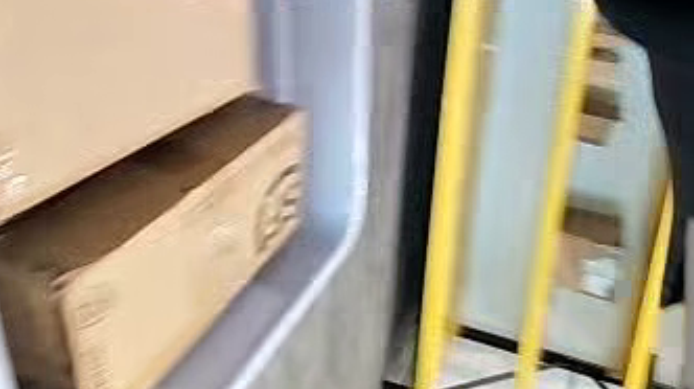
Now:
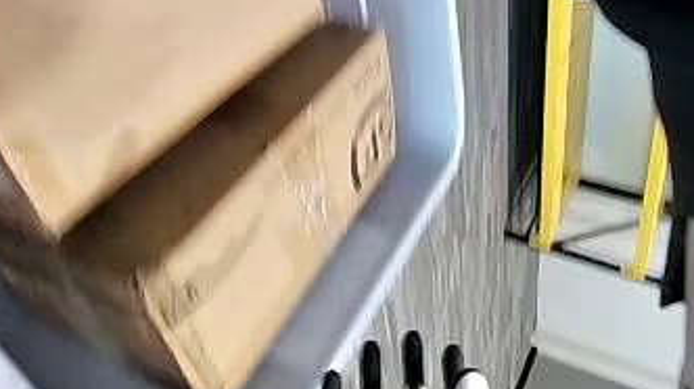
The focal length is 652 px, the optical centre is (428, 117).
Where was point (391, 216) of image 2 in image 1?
[287, 283]
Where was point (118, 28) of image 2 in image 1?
[82, 49]
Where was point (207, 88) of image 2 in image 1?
[142, 127]
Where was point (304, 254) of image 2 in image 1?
[205, 302]
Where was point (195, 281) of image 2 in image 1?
[107, 295]
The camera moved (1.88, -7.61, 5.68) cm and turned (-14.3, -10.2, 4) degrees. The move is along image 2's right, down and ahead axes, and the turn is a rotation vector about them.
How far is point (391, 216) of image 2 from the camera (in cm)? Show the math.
In image 1: (287, 283)
Lens distortion: small
With the camera's turn undone = (287, 283) rotated by (14.3, 10.2, -4) degrees = (414, 120)
Parallax in y = 120 - 216 = -96 px
Pixels from centre = 120 - 117 = 3 px
Depth = (focal length · move down - pixels from centre · move ahead) / parallax = (652 · (-7.61) - 3 · 5.68) / (-96) = (-4961.72 - 17.04) / (-96) = -4978.76 / (-96) = 51.9 cm
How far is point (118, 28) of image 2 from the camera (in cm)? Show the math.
In image 1: (82, 49)
Lens distortion: small
With the camera's turn undone = (82, 49) rotated by (14.3, 10.2, -4) degrees = (197, -91)
Parallax in y = -91 - 28 = -119 px
Pixels from centre = -91 - 117 = -208 px
Depth = (focal length · move down - pixels from centre · move ahead) / parallax = (652 · (-7.61) - (-208) · 5.68) / (-119) = (-4961.72 - (-1181.44)) / (-119) = -3780.28 / (-119) = 31.8 cm
